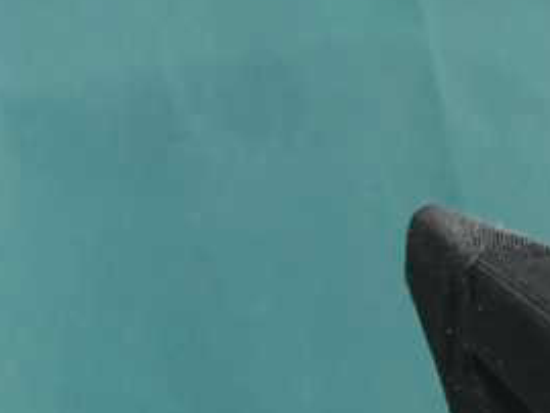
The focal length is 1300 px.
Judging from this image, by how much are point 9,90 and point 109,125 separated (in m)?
0.03

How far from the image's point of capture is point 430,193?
1.046ft

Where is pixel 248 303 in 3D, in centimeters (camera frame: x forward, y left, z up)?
(30.7, 0.6, -2.3)

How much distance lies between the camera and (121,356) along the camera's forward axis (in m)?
0.30

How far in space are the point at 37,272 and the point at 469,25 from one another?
125mm

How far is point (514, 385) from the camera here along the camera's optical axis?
0.425ft

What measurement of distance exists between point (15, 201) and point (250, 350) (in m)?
0.07

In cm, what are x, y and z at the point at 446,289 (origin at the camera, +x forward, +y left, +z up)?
(15.0, -1.9, -0.9)

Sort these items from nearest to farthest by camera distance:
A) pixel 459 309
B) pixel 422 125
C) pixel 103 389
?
pixel 459 309
pixel 103 389
pixel 422 125

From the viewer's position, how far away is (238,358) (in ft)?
0.99

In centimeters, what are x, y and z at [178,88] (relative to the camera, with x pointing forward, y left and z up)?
(32.8, 2.4, 3.0)

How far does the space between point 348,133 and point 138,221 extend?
56 mm

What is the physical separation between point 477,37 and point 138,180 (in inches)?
3.67

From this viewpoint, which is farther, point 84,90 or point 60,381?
point 84,90

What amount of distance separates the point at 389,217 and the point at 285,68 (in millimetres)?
47

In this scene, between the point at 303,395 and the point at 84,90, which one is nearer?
the point at 303,395

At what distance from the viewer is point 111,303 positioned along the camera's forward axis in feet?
1.00

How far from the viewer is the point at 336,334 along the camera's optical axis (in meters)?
0.30

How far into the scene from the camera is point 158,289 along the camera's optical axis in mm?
308

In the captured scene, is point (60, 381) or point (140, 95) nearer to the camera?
point (60, 381)

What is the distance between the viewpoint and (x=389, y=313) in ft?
1.01

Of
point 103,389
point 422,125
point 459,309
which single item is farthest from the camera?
point 422,125

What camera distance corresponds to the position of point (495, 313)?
134mm
